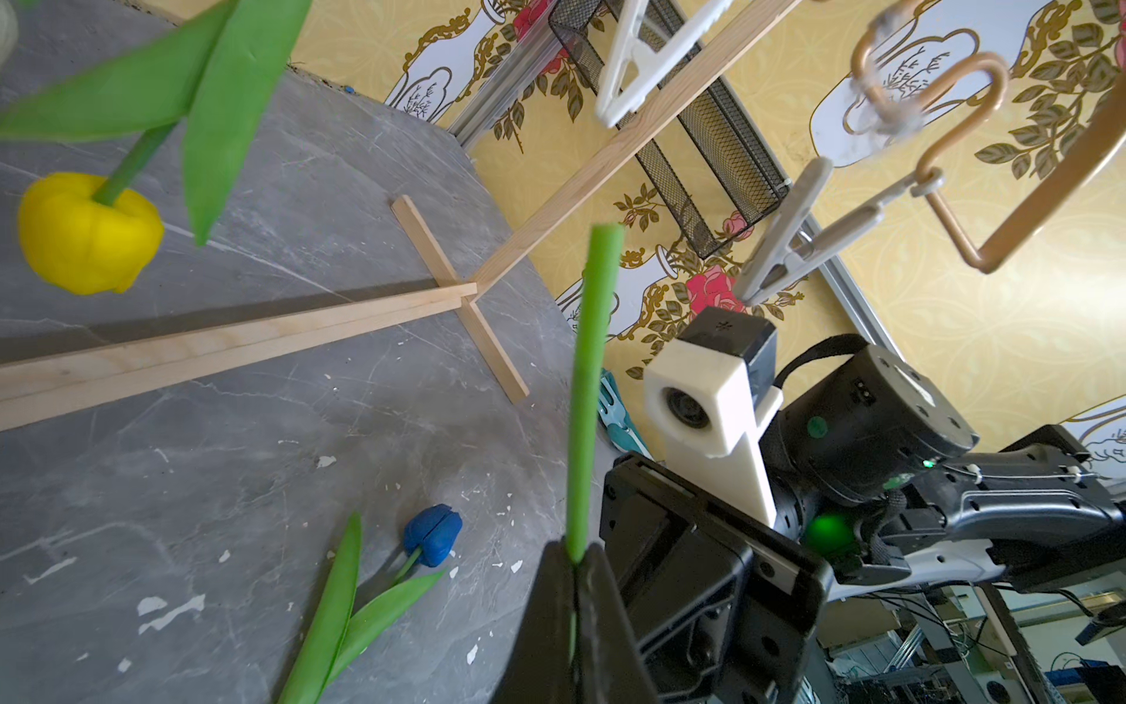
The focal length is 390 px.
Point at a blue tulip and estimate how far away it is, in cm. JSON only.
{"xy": [433, 534], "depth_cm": 28.4}
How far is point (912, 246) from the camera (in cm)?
58.5
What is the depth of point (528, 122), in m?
0.755
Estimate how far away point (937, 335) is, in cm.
59.3
